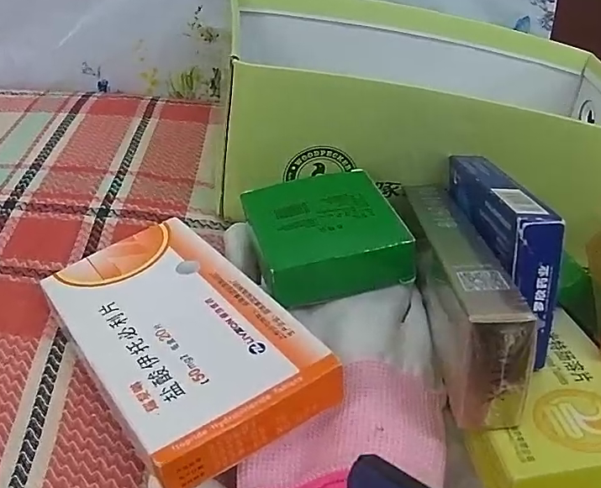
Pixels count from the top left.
Prompt: Depth comparison between pixel <445, 196> and pixel <82, 313>: which is farther? Tell me briefly.
Response: Looks like pixel <445, 196>.

Prompt: Could you check which is nearer to the camera, pixel <160, 332> or pixel <387, 233>? Tell me briefly.
Response: Pixel <160, 332>, I think.

Prompt: distance from camera to pixel <308, 21>? Answer in a sentence.
Response: Its depth is about 40.8 cm.

Prompt: More than 34 cm between the camera and pixel <203, 469>?
Response: no

Prompt: Tell me the distance from the viewpoint to pixel <324, 386>. Tell me briefly.
Response: Approximately 19.0 cm.

Prompt: what's the real distance pixel <203, 469> to pixel <160, 332>
Tell me briefly.
Response: Looks like 5.3 cm.

